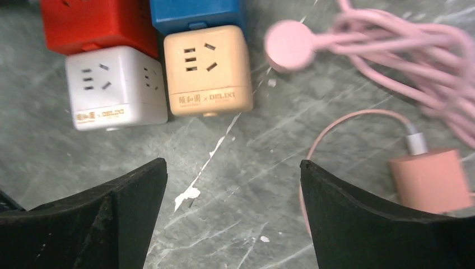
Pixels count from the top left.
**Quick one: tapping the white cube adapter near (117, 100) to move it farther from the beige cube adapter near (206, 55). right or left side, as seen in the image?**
Right.

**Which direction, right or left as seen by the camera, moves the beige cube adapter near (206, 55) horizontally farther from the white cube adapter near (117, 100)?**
Right.

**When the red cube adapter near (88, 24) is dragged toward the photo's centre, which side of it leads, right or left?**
Right.

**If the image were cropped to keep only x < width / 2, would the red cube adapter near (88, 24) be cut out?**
No.

